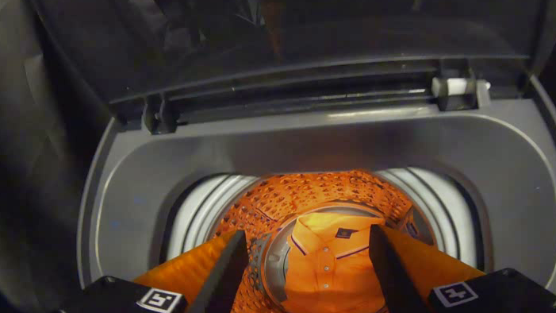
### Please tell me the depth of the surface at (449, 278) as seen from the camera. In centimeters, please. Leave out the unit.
8.0

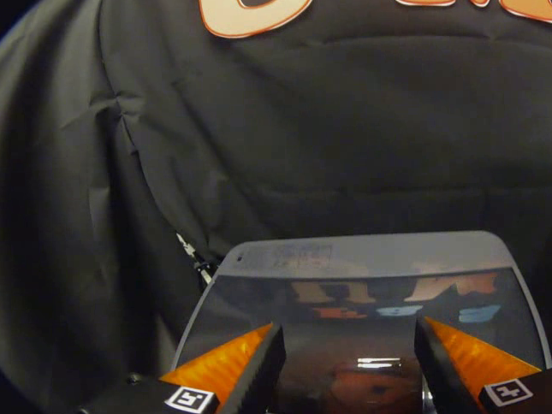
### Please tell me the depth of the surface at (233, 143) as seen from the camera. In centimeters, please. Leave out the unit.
66.9

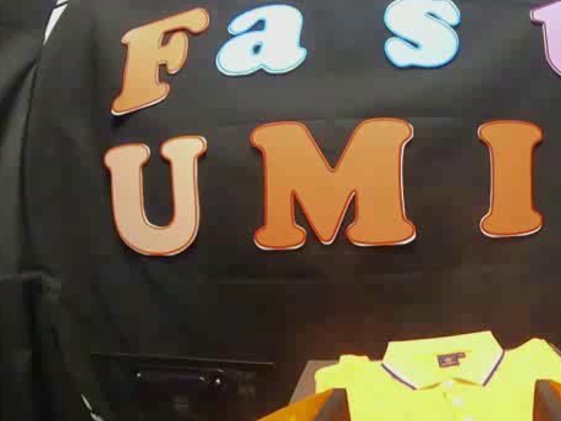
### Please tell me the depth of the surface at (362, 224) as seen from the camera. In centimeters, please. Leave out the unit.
89.6

